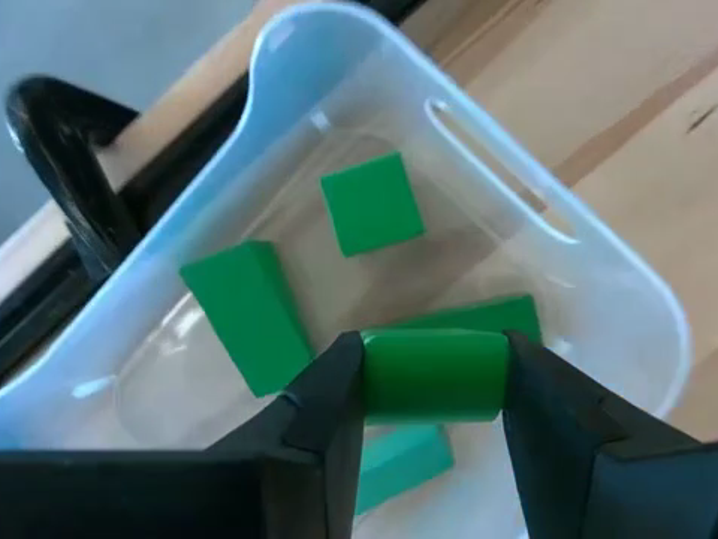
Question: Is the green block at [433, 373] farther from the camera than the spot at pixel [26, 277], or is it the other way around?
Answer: The spot at pixel [26, 277]

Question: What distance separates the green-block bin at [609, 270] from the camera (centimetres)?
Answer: 19.2 cm

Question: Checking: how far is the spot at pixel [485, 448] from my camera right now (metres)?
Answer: 0.203 m

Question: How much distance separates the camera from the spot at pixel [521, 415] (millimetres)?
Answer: 84 mm

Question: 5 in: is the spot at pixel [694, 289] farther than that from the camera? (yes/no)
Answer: Yes

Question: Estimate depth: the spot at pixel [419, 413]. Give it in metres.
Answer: 0.094 m

